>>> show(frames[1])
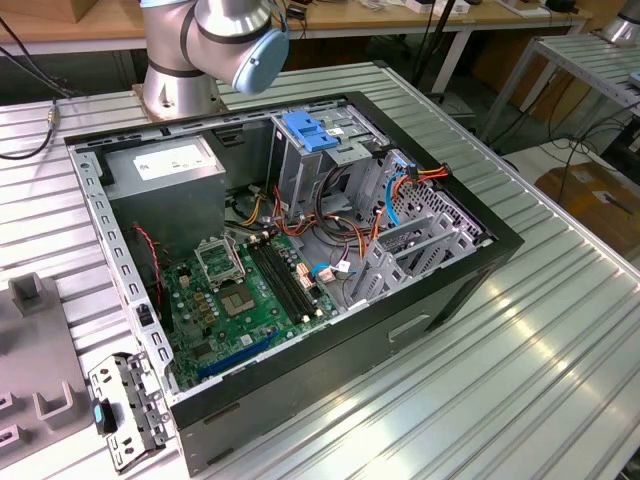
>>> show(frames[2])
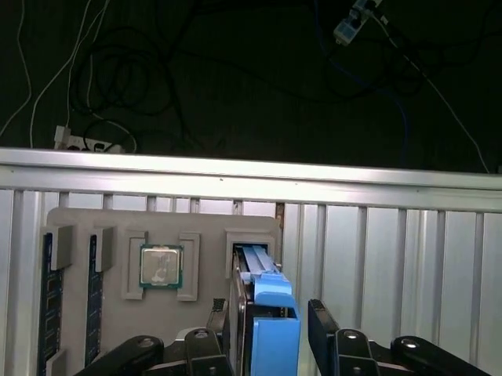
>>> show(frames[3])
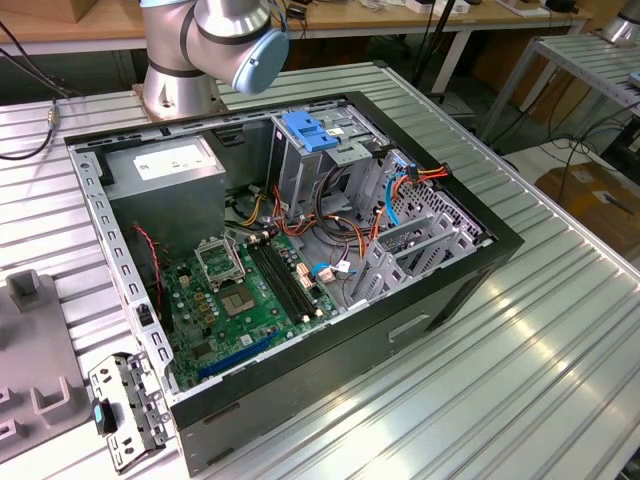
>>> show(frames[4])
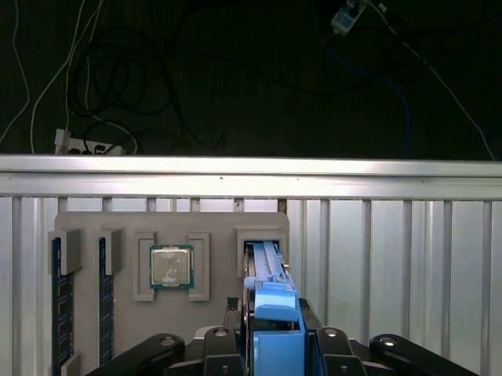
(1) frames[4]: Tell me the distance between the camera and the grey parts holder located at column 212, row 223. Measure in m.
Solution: About 0.274 meters.
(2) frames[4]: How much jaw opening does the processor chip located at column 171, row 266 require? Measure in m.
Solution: About 0.036 meters.
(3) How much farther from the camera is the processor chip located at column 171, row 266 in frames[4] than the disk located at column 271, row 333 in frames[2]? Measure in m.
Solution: 0.130 meters.
